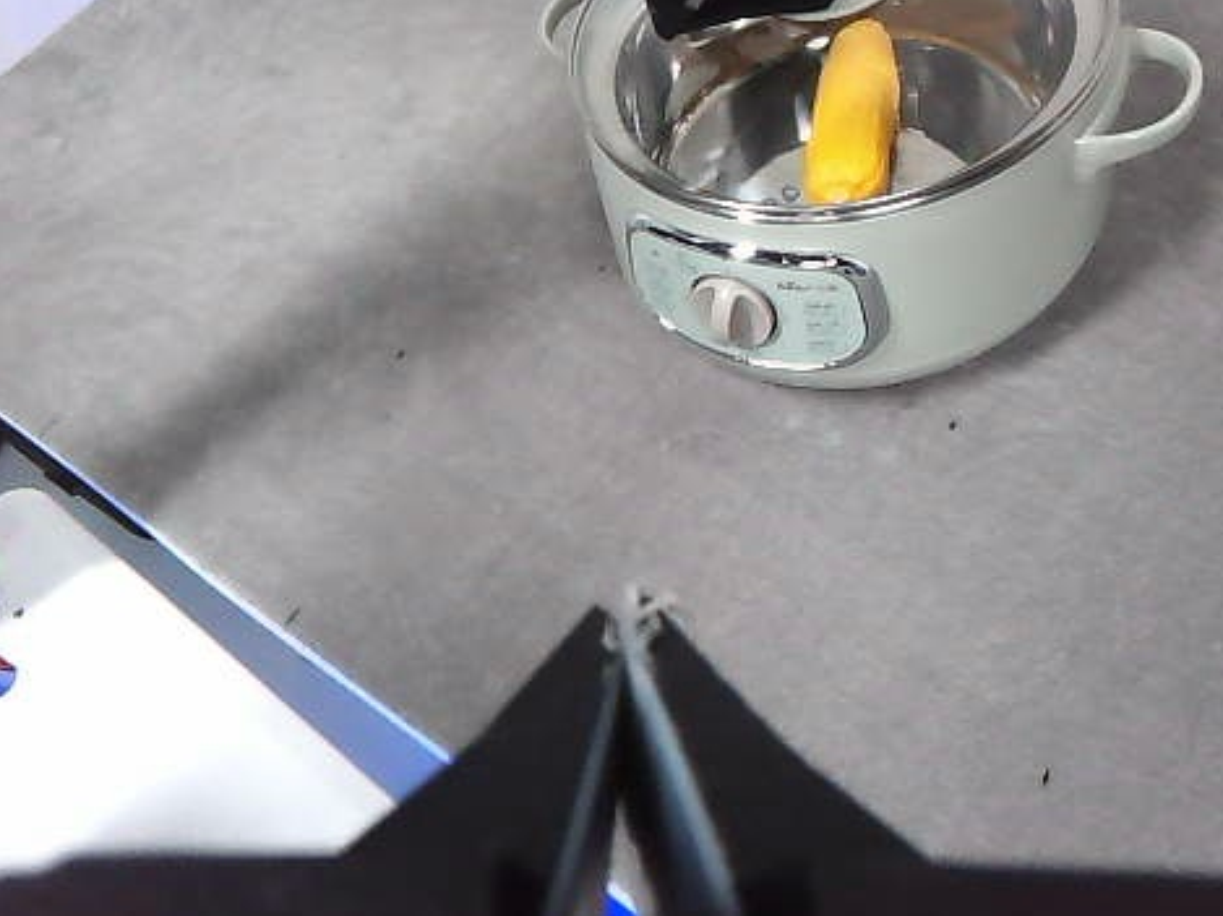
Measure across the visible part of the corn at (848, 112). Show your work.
True size ≈ 4.2 cm
Edge pixels: (811, 108), (899, 118)
Size in the image = √((899 − 811)² + (118 − 108)²) = 89 px
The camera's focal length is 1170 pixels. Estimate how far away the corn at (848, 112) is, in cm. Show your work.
Depth = focal length × true size ÷ size in the image = 1170 × 4.2 ÷ 89 = 55.2 cm
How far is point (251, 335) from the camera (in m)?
0.688
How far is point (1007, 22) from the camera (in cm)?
55.7
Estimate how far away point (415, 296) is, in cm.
67.8
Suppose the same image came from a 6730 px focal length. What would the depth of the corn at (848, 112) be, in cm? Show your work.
Depth = focal length × true size ÷ size in the image = 6730 × 4.2 ÷ 89 = 317.6 cm
